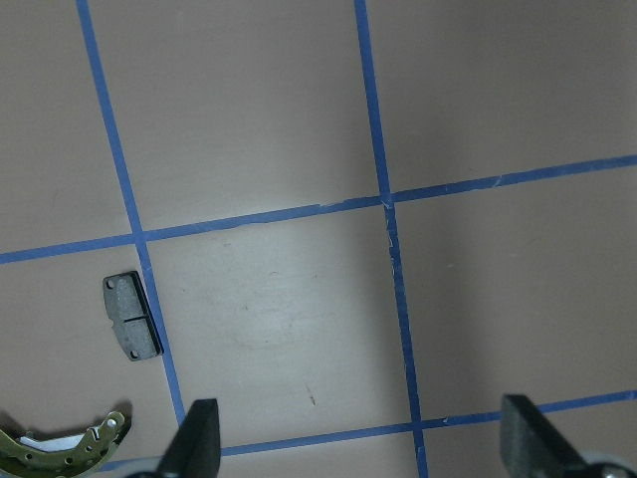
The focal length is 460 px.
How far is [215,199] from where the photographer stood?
1.428ft

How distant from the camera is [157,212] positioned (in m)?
0.438

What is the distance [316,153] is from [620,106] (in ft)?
0.912

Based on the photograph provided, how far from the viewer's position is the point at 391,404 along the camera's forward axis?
47.5 centimetres

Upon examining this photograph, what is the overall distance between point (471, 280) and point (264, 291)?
202 mm

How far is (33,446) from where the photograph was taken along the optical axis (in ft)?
1.551

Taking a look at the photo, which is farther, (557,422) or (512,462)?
(557,422)

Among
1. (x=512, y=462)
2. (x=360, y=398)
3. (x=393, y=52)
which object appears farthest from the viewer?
(x=360, y=398)

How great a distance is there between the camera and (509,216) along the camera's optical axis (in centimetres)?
43.5

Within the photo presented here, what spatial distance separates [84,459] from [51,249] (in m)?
0.216

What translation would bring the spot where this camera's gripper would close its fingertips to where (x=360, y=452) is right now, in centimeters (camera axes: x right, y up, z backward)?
(2.9, -16.5, -32.5)

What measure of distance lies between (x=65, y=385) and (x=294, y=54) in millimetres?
401

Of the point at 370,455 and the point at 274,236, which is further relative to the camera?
the point at 370,455

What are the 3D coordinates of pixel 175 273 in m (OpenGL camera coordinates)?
(-0.142, -0.032, -0.450)

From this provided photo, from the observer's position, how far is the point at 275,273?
44.8 cm

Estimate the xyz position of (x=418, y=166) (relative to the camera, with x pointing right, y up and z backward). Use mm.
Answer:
(90, 69, -427)

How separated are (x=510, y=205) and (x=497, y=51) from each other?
0.138 meters

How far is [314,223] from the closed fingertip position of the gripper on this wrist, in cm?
28.8

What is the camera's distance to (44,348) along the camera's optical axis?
46.6 cm

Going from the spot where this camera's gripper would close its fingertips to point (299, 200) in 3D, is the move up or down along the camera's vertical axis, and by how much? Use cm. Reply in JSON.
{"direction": "up", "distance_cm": 9.5}

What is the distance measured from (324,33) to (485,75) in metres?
0.147

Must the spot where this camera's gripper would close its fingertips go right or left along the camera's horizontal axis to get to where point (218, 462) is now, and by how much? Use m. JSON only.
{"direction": "left", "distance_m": 0.045}

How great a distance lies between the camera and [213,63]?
41.1cm

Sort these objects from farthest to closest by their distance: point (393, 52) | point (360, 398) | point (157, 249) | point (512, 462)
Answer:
point (360, 398), point (157, 249), point (393, 52), point (512, 462)

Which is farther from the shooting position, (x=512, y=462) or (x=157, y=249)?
(x=157, y=249)

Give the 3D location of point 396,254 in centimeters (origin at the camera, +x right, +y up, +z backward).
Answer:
(7.3, -1.3, -44.4)

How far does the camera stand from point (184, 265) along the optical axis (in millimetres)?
448
